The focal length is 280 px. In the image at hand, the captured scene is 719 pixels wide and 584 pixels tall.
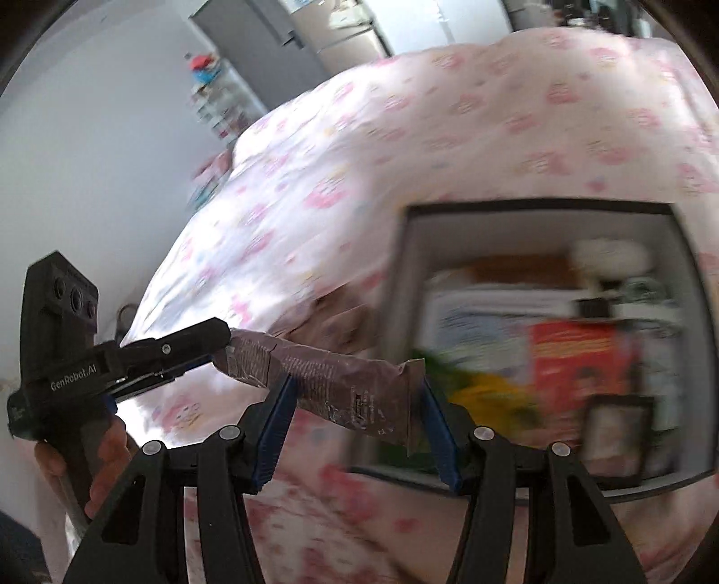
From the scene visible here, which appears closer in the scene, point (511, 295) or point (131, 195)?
point (511, 295)

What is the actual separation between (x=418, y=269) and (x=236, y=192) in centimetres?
58.9

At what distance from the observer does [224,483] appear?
2.11 inches

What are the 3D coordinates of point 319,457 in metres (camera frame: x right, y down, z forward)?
(-0.039, 0.164, 0.266)

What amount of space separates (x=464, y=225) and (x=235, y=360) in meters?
0.230

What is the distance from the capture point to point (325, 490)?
24.0 cm

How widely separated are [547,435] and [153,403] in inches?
23.57

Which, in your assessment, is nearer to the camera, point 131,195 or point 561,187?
point 561,187

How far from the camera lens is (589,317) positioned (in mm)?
173

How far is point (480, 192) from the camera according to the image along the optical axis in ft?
1.088

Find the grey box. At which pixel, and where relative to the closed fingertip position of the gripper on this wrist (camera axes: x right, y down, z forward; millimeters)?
[404, 278], offset (42, -60, 111)

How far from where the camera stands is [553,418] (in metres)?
0.160

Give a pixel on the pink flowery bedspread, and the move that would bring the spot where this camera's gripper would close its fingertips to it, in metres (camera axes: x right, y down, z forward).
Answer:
(404, 134), offset (0.103, -0.401, 0.376)

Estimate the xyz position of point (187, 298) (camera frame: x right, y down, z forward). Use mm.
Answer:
(-374, -15, 534)

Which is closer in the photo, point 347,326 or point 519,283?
point 519,283

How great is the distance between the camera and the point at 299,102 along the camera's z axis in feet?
2.494

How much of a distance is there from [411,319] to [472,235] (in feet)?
0.345

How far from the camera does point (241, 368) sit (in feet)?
0.476

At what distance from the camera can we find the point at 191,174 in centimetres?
179.9
